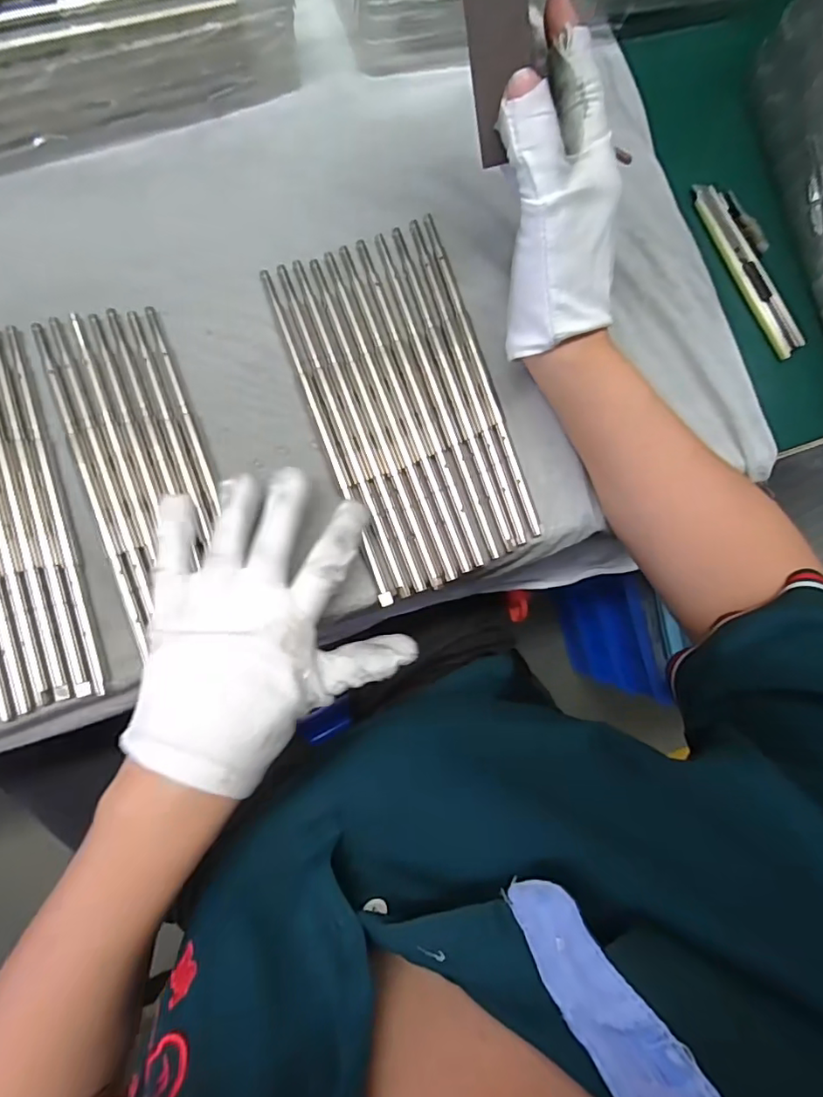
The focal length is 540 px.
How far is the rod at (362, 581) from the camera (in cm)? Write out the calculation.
Opposite edges: (279, 266), (360, 608)
Physical size: about 20.9 cm
Size in the image = sqrt((360 - 279)^2 + (608 - 266)^2) = 351 px
Depth = focal length * physical size / size in the image = 540 * 20.9 / 351 = 32.2 cm
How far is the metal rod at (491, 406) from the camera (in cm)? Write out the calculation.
Opposite edges: (421, 222), (534, 538)
Physical size: about 20.8 cm
Size in the image = sqrt((534 - 421)^2 + (538 - 222)^2) = 336 px
Depth = focal length * physical size / size in the image = 540 * 20.8 / 336 = 33.4 cm
